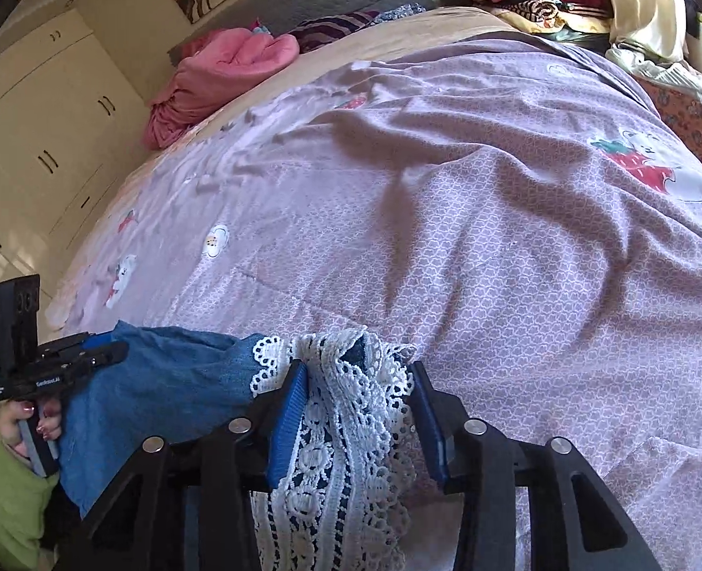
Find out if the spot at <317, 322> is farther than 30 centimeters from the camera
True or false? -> False
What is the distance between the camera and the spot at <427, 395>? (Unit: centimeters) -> 8.7 centimeters
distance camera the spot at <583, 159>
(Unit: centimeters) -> 10.6 centimeters
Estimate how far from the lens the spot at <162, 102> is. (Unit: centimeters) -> 117.3 centimeters
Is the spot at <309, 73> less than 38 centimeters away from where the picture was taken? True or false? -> False
